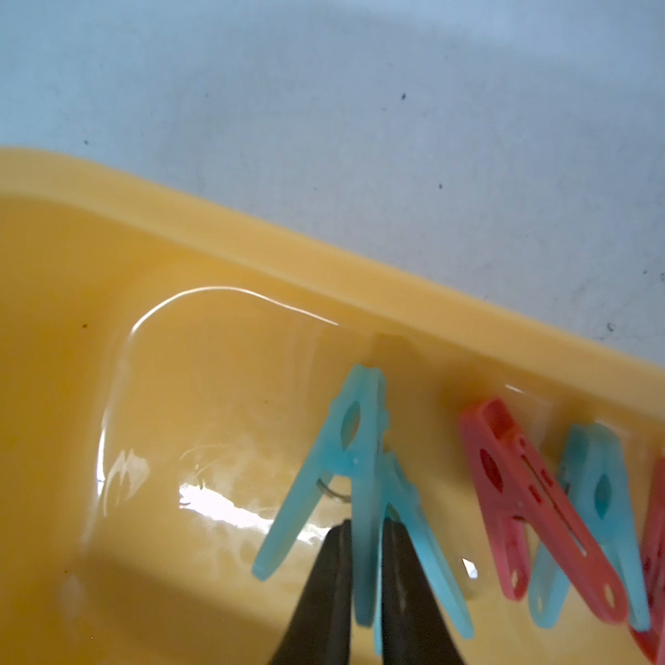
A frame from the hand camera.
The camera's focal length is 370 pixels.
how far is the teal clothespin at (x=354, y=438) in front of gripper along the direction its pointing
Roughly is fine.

That'd be 2 centimetres.

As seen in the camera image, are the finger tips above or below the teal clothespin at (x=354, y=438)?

The finger tips appear below the teal clothespin at (x=354, y=438) in the camera image.

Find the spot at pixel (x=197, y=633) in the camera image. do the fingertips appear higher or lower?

In the camera image, the fingertips appear higher than the spot at pixel (x=197, y=633).

